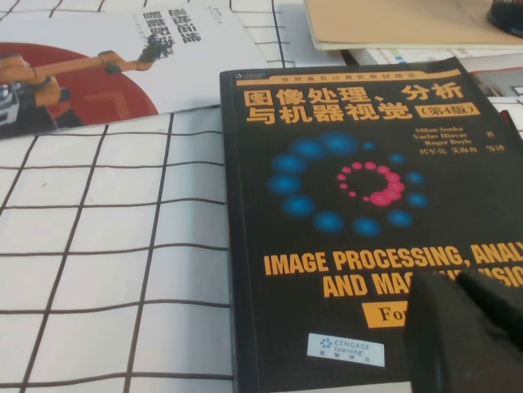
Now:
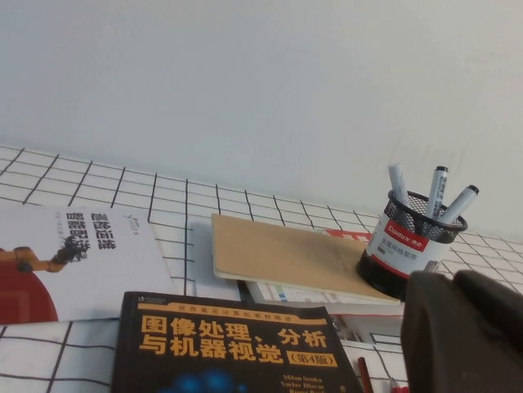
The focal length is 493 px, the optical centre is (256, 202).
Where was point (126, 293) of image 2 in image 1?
[221, 73]
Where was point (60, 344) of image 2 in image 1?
[166, 134]
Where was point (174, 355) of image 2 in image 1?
[286, 123]
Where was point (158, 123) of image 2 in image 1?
out of view
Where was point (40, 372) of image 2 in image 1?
[151, 161]
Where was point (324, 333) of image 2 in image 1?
[458, 84]
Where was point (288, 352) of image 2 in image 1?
[416, 107]
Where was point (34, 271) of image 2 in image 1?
[123, 72]
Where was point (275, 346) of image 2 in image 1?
[401, 103]
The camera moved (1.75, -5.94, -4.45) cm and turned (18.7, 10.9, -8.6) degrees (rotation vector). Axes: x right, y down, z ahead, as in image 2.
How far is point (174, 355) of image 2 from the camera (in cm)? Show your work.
Match in image 1: (286, 123)
Lens distortion: small
With the camera's turn undone = (286, 123) rotated by (-18.7, -10.9, 8.6) degrees = (191, 284)
Shift in y = 284 - 355 = -71 px
Pixels from centre = 284 - 202 = 82 px
Depth = (focal length · move down - pixels from centre · move ahead) / shift = (493 · (-5.94) - 82 · (-4.45)) / (-71) = (-2928.42 - (-364.9)) / (-71) = -2563.52 / (-71) = 36.1 cm
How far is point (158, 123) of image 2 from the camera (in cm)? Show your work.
Match in image 1: out of view, so can't triangulate
Depth ≈ 72.0 cm
